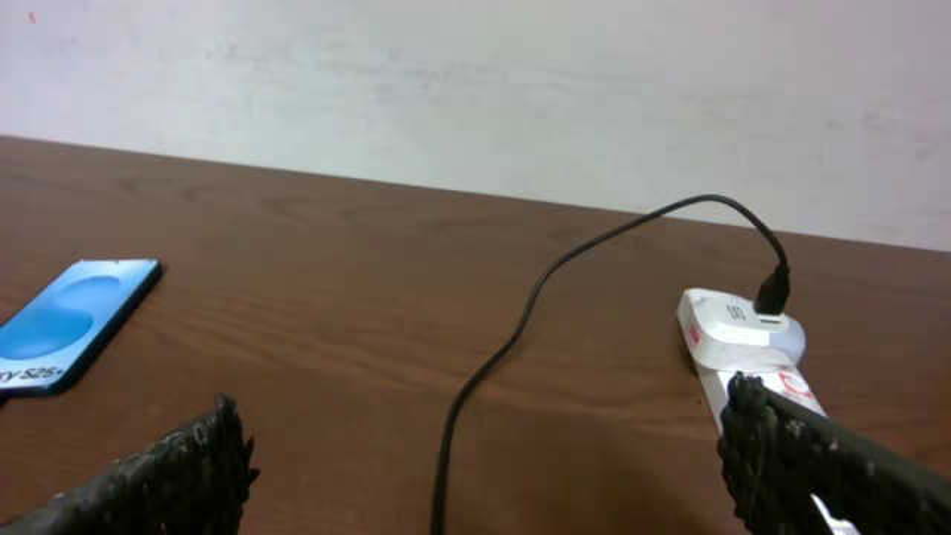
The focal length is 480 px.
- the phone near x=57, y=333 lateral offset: Left 12 inches
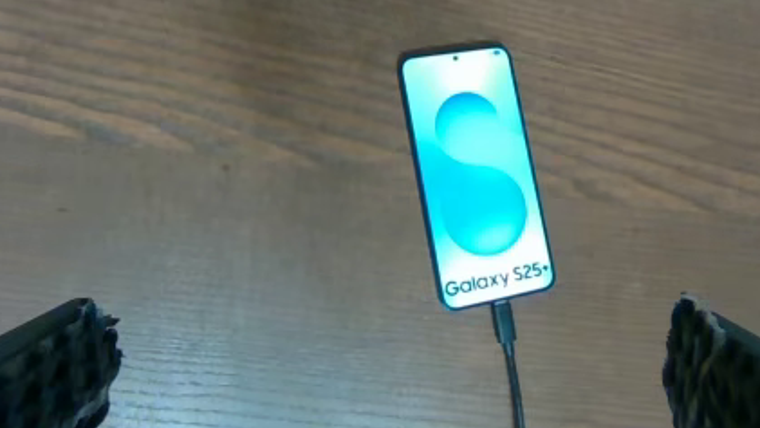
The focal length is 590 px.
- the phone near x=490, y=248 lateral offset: Right 2 inches
